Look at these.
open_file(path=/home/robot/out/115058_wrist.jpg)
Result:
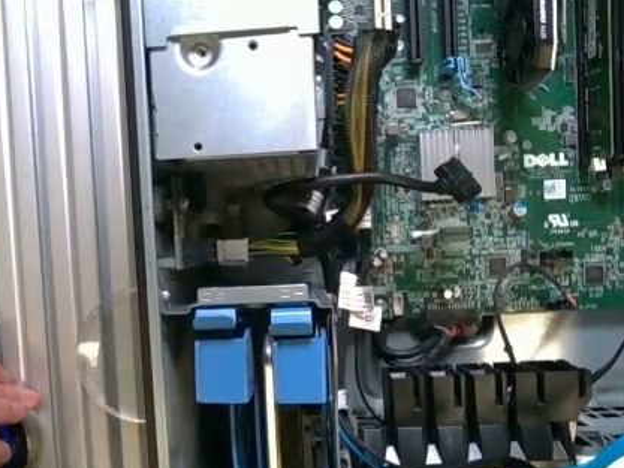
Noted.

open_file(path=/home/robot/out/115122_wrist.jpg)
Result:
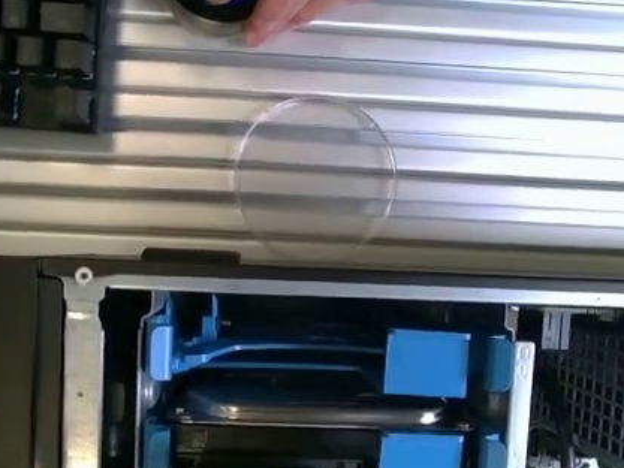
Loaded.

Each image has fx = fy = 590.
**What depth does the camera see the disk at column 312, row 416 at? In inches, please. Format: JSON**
{"value_in": 7}

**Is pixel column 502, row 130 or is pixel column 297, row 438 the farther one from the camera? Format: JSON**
{"value": "pixel column 502, row 130"}

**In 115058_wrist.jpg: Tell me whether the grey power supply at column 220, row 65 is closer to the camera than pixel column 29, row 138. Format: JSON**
{"value": true}

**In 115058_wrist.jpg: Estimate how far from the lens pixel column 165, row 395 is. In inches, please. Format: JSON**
{"value_in": 9}

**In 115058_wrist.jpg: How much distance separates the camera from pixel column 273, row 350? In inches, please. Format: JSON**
{"value_in": 9}

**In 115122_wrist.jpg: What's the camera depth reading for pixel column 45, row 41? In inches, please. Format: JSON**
{"value_in": 12}

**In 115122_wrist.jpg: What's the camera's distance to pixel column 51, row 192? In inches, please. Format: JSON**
{"value_in": 13}

